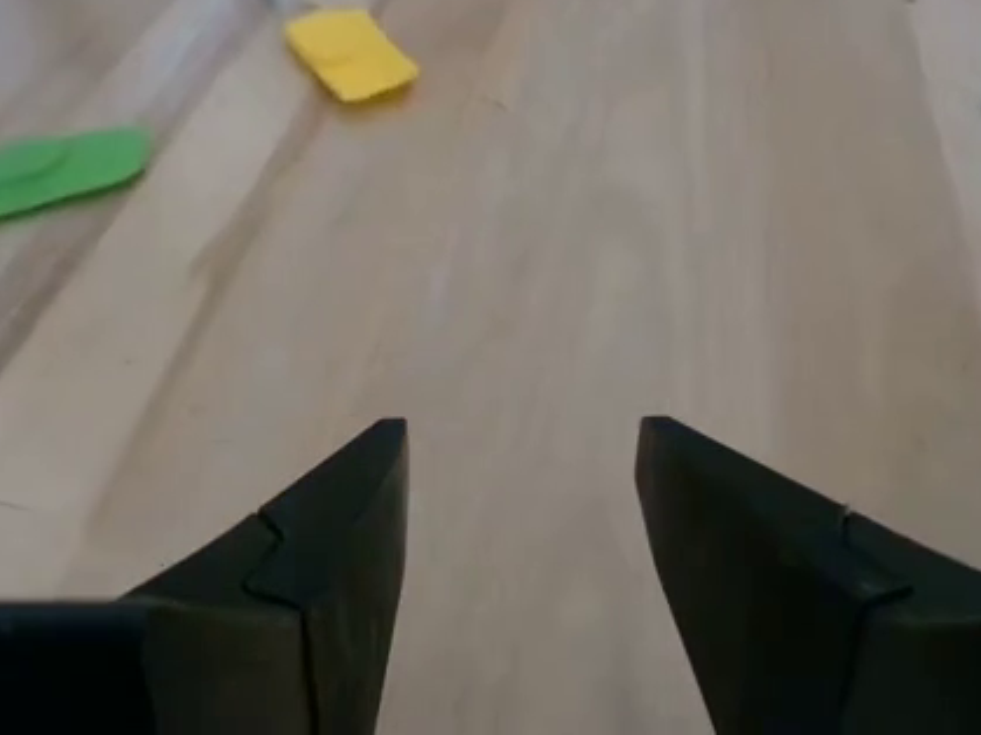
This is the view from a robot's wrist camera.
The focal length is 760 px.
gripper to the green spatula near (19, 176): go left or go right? Left.
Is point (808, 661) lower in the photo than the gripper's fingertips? Yes.
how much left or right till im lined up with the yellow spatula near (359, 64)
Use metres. Left by 0.042m.
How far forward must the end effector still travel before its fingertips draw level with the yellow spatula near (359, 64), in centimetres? 18.2cm.
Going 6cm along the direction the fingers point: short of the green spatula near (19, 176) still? Yes.
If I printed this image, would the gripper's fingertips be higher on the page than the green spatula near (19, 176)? No.
